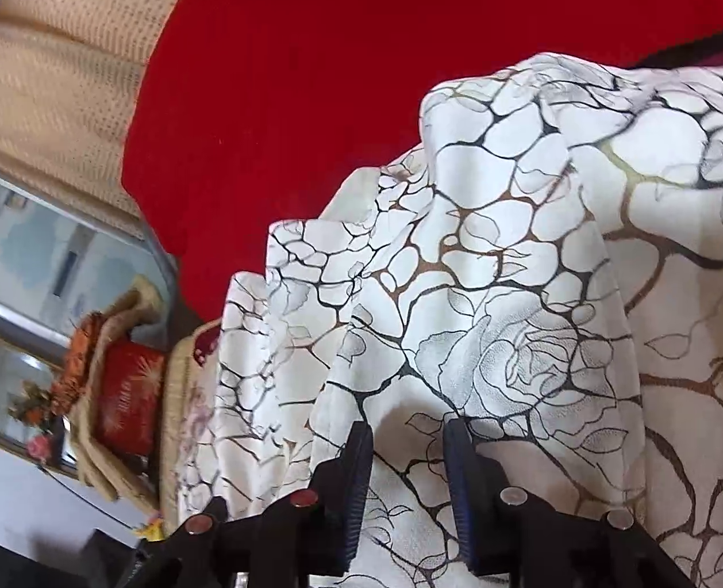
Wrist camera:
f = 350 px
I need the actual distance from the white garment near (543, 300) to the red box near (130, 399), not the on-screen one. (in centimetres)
95.1 centimetres
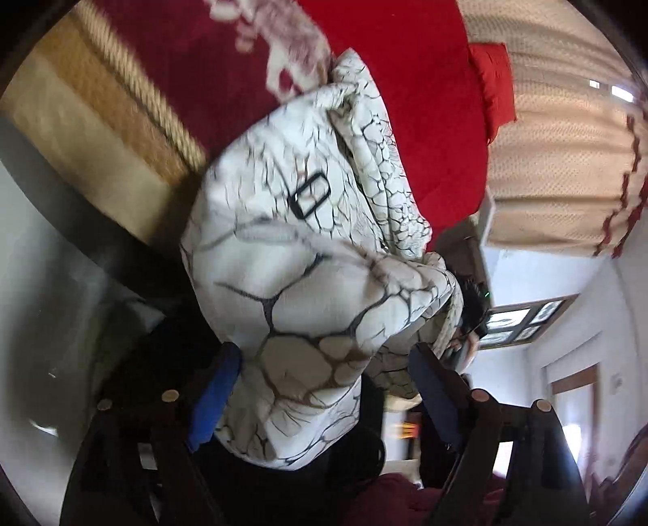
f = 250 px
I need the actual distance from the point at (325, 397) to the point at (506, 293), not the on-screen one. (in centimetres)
279.8 centimetres
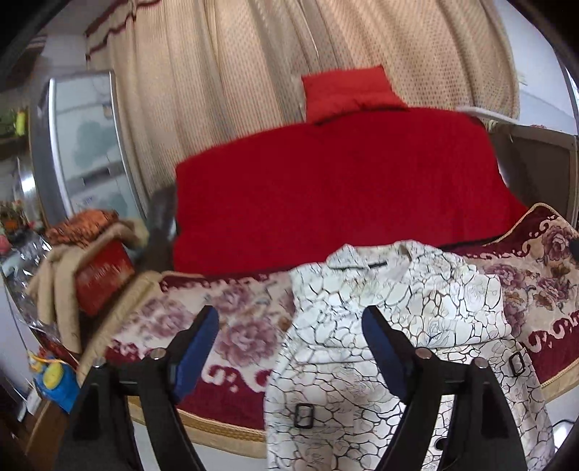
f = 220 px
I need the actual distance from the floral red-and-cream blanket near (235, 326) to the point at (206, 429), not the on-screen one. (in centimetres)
23.6 centimetres
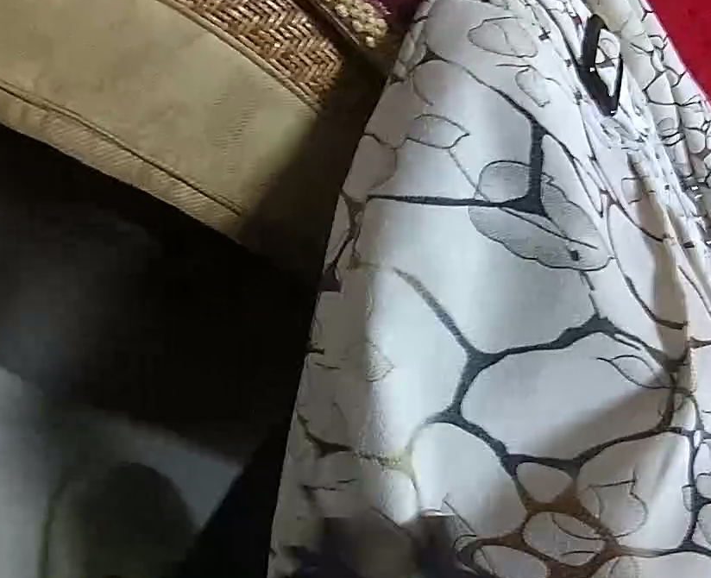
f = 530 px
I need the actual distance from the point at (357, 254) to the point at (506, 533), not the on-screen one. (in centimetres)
7.5 centimetres
